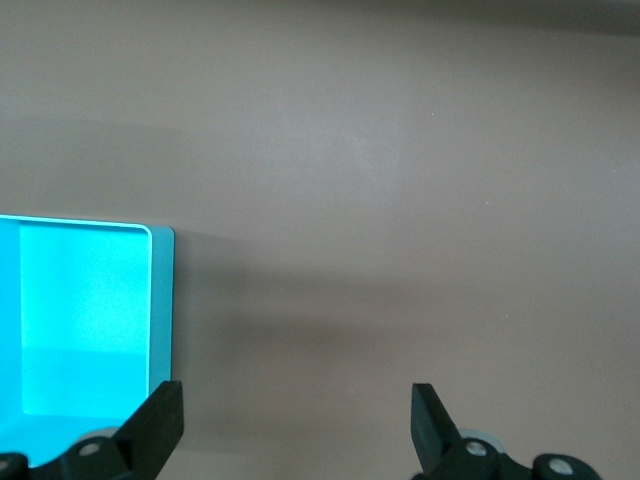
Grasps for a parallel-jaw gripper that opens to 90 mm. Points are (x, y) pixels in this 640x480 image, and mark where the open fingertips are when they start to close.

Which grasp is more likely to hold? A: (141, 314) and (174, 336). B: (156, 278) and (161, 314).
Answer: A

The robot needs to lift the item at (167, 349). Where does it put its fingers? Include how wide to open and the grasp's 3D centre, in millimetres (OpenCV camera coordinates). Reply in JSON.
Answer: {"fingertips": [[139, 284], [178, 313]], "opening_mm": 62, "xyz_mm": [-212, 71, 497]}

